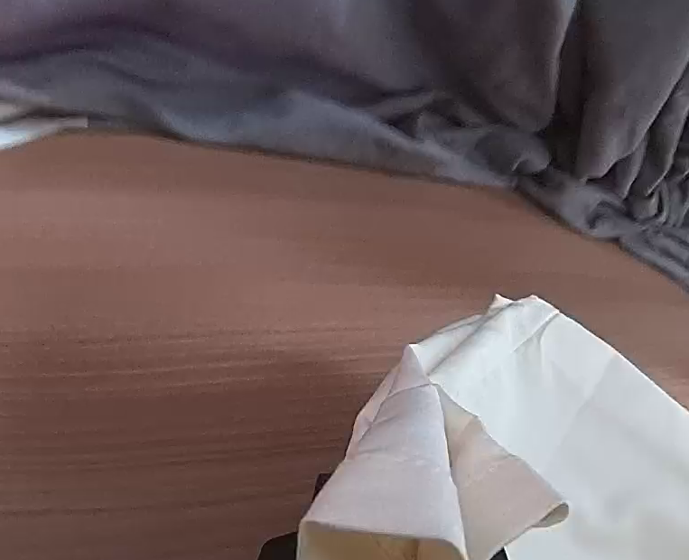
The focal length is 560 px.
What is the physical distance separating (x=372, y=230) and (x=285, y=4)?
0.528 feet

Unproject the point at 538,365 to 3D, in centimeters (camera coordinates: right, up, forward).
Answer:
(7.4, -3.2, 20.2)

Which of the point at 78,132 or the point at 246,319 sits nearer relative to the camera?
the point at 246,319

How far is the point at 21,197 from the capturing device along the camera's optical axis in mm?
287

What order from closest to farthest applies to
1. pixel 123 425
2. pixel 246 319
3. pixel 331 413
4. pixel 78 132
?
pixel 123 425 < pixel 331 413 < pixel 246 319 < pixel 78 132

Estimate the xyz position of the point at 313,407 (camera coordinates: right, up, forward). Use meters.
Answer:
(-0.014, -0.056, 0.241)

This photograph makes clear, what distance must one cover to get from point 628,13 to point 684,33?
0.045m

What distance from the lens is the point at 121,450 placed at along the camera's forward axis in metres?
0.196

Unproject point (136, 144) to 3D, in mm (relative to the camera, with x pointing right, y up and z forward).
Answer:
(-145, 98, 365)

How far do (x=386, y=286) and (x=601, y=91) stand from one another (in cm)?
25.5

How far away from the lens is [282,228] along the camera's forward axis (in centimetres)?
33.6

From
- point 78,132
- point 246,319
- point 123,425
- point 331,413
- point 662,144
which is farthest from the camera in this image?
point 662,144

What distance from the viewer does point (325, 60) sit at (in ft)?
1.280

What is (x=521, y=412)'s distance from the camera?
0.624 ft

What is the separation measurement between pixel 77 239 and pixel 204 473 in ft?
0.498

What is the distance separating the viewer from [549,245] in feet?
1.469

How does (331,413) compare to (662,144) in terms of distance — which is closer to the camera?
(331,413)

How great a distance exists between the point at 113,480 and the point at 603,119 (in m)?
0.434

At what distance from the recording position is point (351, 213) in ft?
1.235

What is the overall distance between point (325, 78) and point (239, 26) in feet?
0.307

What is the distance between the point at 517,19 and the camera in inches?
14.63

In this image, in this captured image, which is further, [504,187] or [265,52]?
[504,187]

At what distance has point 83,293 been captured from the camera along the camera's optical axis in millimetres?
249
